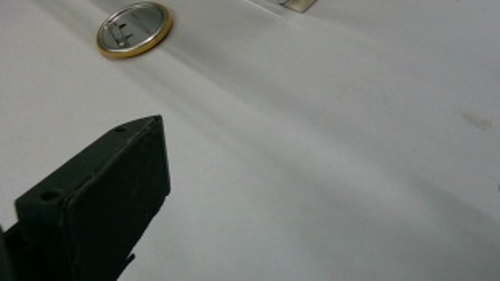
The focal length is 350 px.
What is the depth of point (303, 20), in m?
0.186
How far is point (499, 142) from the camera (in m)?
0.130
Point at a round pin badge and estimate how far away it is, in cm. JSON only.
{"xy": [135, 29], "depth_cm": 19.5}
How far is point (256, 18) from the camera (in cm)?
19.1
